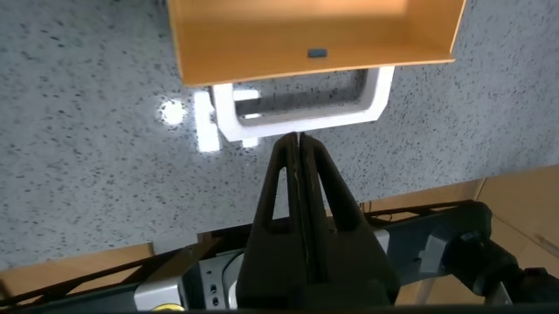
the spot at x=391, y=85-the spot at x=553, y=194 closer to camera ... the spot at x=391, y=85
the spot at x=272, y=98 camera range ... 9.7 in
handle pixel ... x=300, y=113
